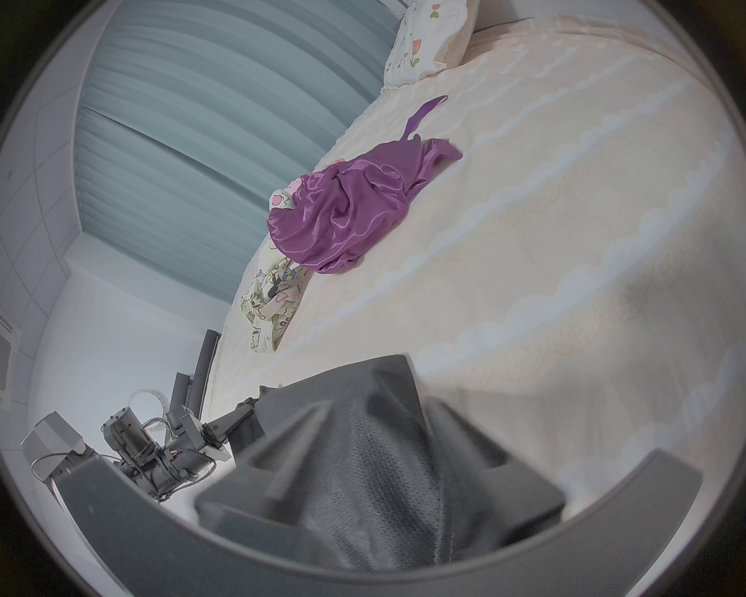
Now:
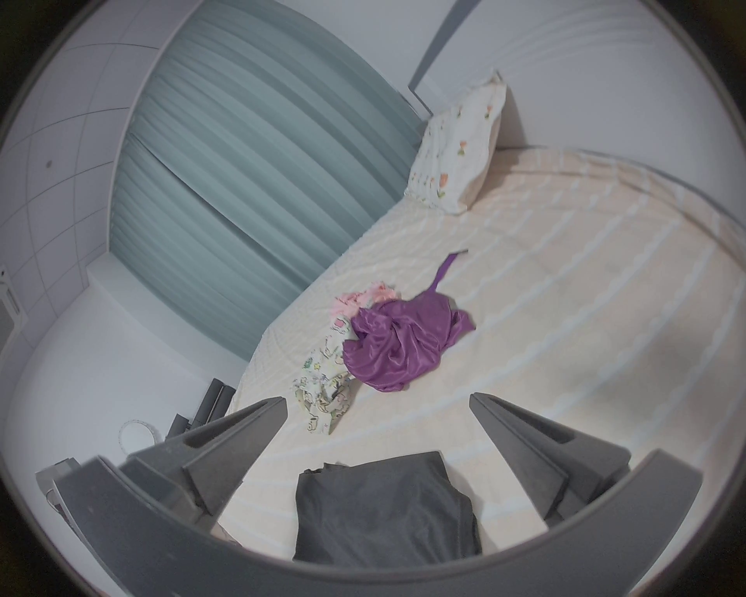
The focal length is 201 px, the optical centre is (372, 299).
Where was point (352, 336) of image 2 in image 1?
[287, 206]
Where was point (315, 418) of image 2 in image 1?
[257, 330]
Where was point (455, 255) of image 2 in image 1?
[431, 105]
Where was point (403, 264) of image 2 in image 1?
[370, 141]
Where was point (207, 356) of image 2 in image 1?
[197, 308]
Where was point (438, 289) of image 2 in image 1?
[410, 138]
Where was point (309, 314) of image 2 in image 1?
hidden
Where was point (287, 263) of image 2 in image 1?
[260, 192]
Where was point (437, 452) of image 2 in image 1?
[402, 356]
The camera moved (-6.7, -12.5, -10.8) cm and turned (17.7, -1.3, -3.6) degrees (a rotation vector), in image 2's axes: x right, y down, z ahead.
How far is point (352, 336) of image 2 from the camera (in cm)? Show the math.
Match in image 1: (287, 206)
Lens distortion: too large to triangulate
Estimated depth ≈ 41.0 cm
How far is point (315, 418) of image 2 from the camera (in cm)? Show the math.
Match in image 1: (257, 330)
Lens distortion: too large to triangulate
Estimated depth ≈ 39.3 cm
